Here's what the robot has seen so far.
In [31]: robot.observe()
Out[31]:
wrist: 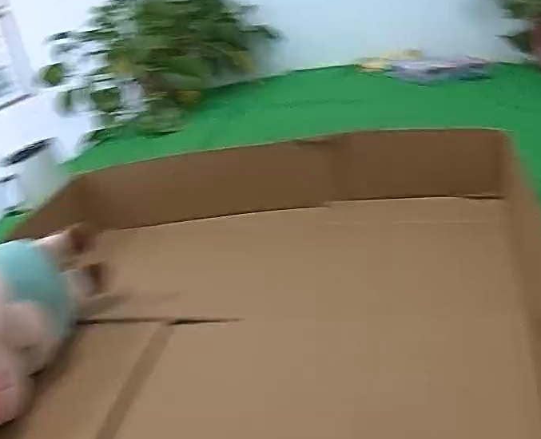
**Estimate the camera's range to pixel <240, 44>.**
112.9 centimeters

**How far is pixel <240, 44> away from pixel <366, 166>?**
76.0 centimeters

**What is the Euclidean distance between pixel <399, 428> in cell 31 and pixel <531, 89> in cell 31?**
80.2 centimeters

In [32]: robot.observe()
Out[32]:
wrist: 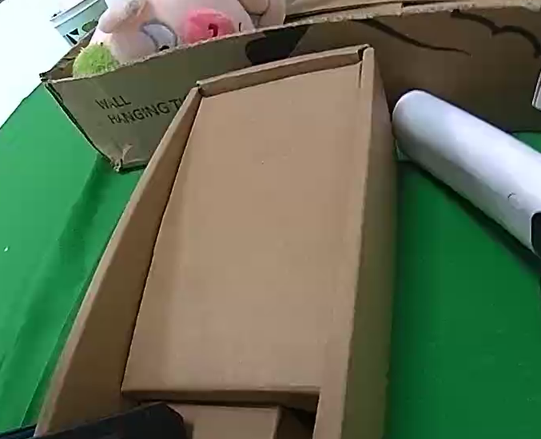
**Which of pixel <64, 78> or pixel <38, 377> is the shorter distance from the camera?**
pixel <38, 377>

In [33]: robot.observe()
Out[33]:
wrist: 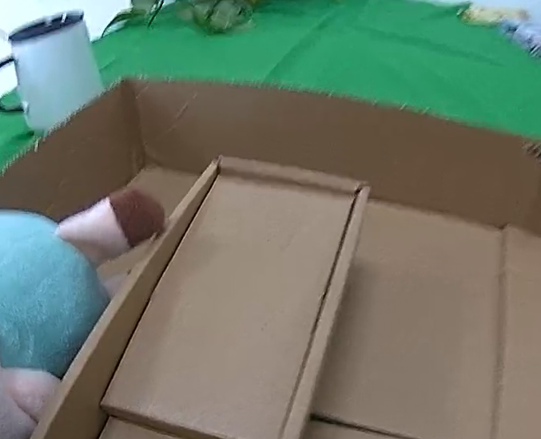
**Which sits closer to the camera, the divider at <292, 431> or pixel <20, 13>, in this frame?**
the divider at <292, 431>

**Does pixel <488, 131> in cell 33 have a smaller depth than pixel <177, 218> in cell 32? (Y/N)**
N

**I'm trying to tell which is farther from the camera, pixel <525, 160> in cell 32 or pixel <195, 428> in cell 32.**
pixel <525, 160> in cell 32

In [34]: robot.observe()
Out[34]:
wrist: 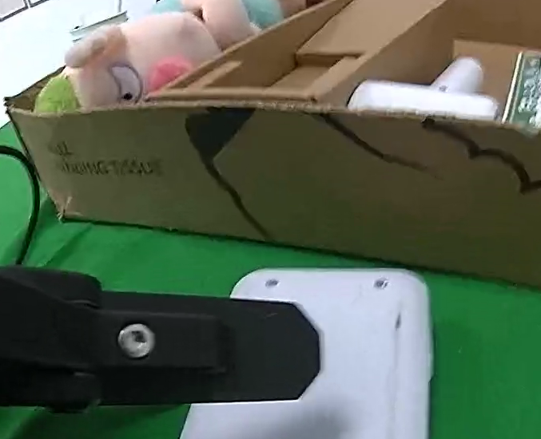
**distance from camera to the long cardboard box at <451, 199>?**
15.7 centimeters

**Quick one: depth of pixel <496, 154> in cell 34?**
13.8 centimeters

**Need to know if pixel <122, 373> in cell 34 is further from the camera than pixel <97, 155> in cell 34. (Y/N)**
N

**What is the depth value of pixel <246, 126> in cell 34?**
17.4 centimeters

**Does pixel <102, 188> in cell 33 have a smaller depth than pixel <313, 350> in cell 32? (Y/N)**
N

